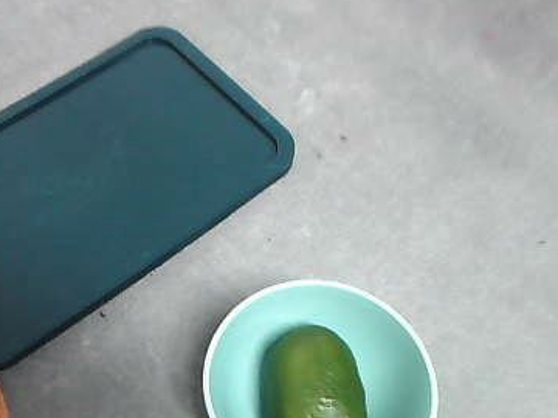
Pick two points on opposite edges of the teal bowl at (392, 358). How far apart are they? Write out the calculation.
Physical size ≈ 12.0 cm
Edges: (203, 390), (436, 390)
Size in the image = 436 - 203 = 233 px
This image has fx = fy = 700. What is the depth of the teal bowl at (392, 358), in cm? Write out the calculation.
Depth = focal length × physical size / size in the image = 700 × 12.0 / 233 = 36.1 cm
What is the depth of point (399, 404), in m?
0.379
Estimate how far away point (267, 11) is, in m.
0.558
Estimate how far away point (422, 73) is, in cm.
53.5
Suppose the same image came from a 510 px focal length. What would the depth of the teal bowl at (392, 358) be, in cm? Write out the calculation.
Depth = focal length × physical size / size in the image = 510 × 12.0 / 233 = 26.3 cm
